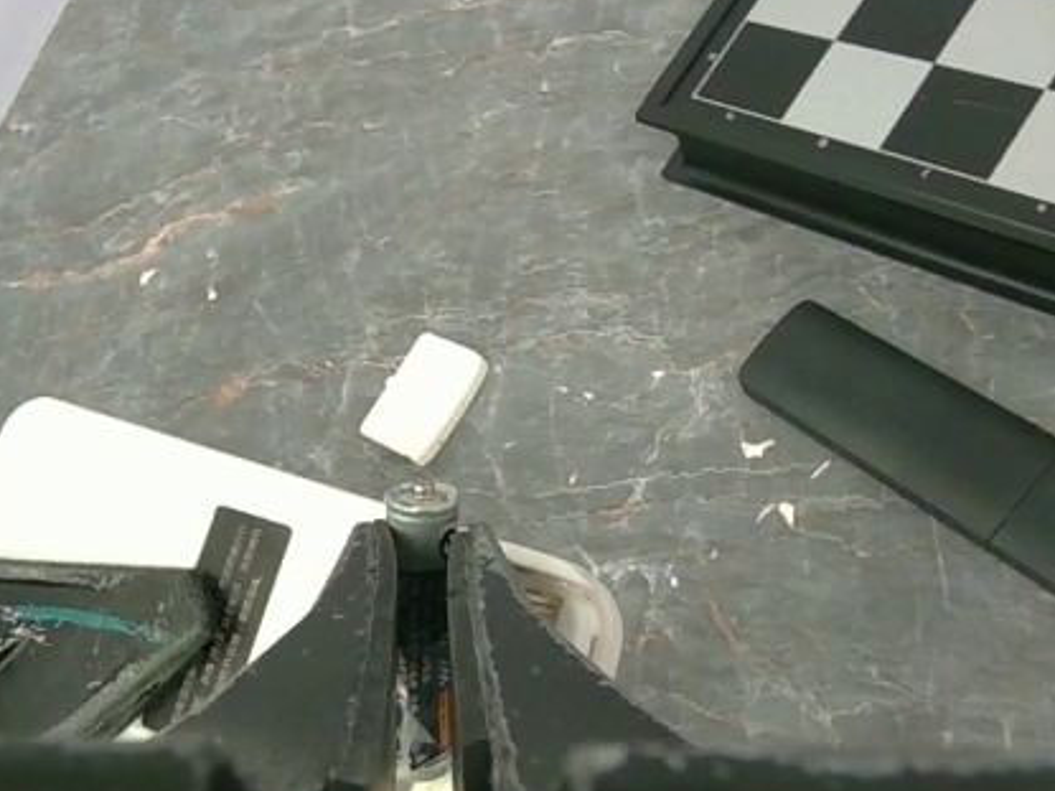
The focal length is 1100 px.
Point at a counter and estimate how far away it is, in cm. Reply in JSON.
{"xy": [435, 62], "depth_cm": 51.2}
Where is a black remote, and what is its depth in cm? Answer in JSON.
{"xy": [992, 476], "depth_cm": 31.7}
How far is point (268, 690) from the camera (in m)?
0.09
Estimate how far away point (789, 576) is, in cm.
34.3
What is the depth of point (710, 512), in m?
0.36
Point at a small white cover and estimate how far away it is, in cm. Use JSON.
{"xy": [425, 398], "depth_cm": 43.0}
